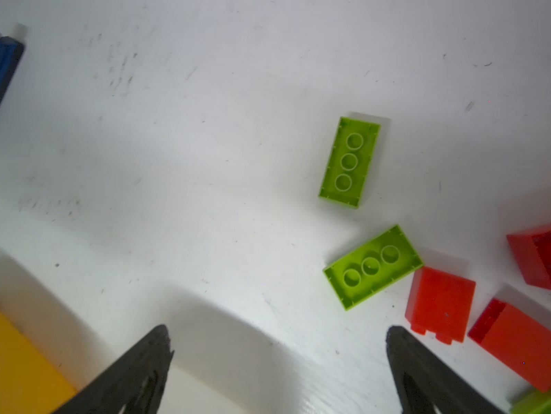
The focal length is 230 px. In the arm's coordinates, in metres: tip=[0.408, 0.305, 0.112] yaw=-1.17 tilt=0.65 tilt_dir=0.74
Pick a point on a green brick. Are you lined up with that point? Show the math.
Green brick: at (385, 259)
Going straight down, the gripper lands at: (302, 287)
Error right in the picture ≈ 0.063 m
Error up in the picture ≈ 0.023 m
Picture right, in the arm's axes = (cos(yaw), sin(yaw)) = (cos(-1.17), sin(-1.17)) = (0.390, -0.921)
Picture up, in the arm's axes = (-sin(yaw), cos(yaw)) = (0.921, 0.390)
Move = error right × picture right + error up × picture up = 0.063 × (0.390, -0.921) + 0.023 × (0.921, 0.390) = (0.046, -0.049) m
Target = tip + move = (0.408, 0.305) + (0.046, -0.049) = (0.454, 0.256) m
Length of the move = √(0.046² + (-0.049)²) = 0.067 m
Lined up (within 0.02 m)? 0.067 ≥ 0.02, so no
